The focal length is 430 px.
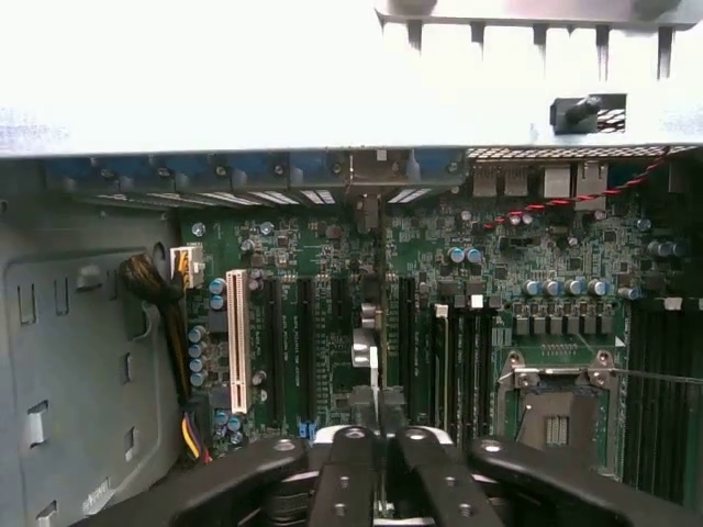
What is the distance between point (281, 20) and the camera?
267 millimetres

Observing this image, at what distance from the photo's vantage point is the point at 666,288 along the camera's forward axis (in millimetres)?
263

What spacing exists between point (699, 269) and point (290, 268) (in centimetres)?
25.2

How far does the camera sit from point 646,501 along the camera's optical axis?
0.260 feet

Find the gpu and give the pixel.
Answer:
(370, 348)

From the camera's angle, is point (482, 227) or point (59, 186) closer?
point (59, 186)

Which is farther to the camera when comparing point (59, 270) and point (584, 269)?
point (584, 269)

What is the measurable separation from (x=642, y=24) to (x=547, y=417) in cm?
25.4

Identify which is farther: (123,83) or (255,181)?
(123,83)

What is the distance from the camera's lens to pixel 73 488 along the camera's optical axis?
169mm

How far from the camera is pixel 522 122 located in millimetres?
111

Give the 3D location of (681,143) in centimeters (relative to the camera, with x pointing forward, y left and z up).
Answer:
(11.1, -8.6, 3.3)

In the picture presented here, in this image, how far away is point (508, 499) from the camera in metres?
0.095

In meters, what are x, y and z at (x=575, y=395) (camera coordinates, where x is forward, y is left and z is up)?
(0.268, -0.140, -0.079)

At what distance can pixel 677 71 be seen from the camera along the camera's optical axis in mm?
272

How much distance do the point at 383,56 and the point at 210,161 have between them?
0.168 m

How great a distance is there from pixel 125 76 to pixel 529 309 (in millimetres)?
291

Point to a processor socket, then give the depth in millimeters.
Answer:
(555,407), 268 millimeters

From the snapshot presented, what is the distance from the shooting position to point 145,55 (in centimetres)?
26.8
